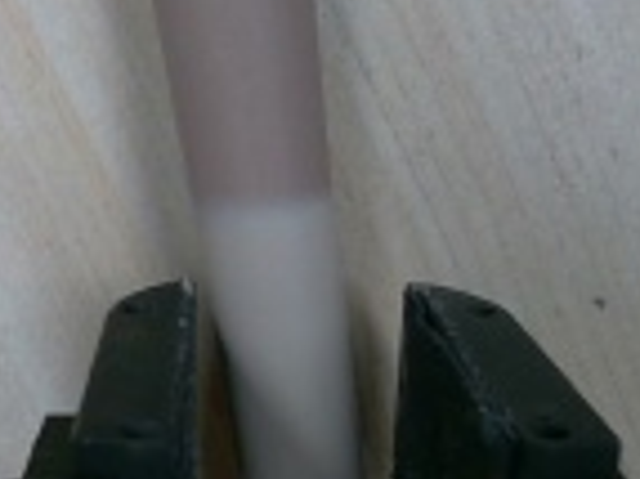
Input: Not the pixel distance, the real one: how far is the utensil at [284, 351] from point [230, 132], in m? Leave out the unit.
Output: 0.022
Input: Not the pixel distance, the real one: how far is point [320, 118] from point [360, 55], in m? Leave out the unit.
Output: 0.019
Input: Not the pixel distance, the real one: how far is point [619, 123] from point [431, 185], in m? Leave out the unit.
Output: 0.024
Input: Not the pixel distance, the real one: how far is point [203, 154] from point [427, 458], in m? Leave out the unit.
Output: 0.036
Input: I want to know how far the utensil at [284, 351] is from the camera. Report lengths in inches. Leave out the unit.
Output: 3.4
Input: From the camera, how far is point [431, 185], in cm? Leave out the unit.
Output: 11.8
